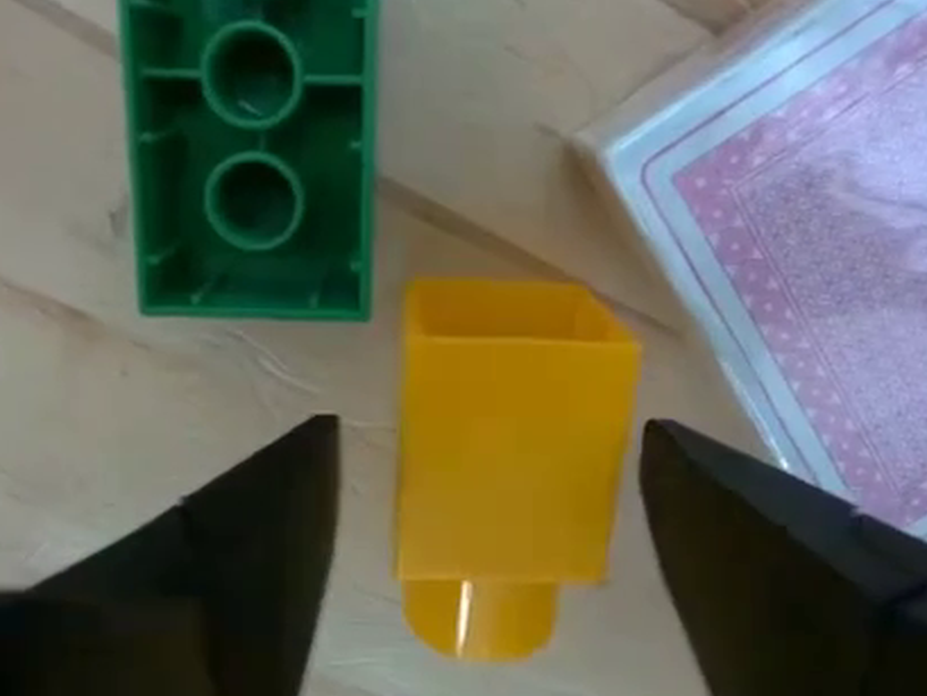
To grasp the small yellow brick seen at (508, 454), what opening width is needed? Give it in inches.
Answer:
1.2 in.
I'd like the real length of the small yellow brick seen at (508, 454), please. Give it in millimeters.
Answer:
59 mm.
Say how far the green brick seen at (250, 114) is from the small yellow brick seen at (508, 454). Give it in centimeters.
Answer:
5.6 cm.
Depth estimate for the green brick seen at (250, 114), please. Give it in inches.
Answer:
3.7 in.
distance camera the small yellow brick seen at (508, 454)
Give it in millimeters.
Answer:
98 mm.
